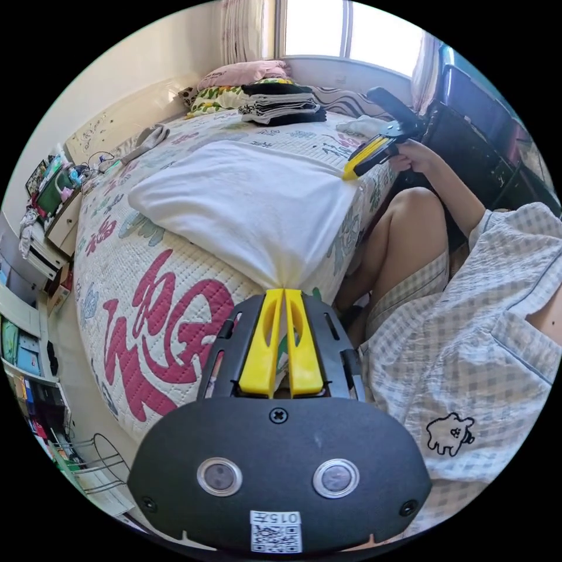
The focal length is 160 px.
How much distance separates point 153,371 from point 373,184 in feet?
1.778

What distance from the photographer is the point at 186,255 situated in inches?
7.43

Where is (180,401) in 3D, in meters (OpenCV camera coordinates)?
(-0.094, 0.106, 0.110)

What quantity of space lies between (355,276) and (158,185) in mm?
576

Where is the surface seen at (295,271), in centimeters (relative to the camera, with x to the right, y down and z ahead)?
(1.4, -1.7, 19.0)

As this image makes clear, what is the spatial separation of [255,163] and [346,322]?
0.548 meters

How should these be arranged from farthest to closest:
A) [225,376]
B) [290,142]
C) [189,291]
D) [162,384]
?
1. [290,142]
2. [189,291]
3. [162,384]
4. [225,376]

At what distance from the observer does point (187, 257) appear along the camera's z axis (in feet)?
0.612

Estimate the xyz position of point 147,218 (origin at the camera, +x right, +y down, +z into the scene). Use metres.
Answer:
(-0.265, -0.133, 0.238)

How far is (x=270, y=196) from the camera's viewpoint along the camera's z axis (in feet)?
0.726

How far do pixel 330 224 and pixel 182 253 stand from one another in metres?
0.211

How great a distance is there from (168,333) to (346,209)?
31.1 centimetres

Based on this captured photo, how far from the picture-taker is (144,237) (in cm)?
21.1

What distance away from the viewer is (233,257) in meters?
0.177

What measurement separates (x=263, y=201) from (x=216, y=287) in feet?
0.454

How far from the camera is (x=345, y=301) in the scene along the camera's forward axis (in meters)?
0.578

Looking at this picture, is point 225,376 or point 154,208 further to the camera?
point 154,208

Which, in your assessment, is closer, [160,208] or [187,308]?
[187,308]

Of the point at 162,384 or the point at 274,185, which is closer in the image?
the point at 162,384

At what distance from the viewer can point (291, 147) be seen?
339 mm

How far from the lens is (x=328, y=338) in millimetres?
81

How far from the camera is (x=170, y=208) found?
21.2cm

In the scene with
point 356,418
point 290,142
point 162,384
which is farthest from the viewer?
point 290,142
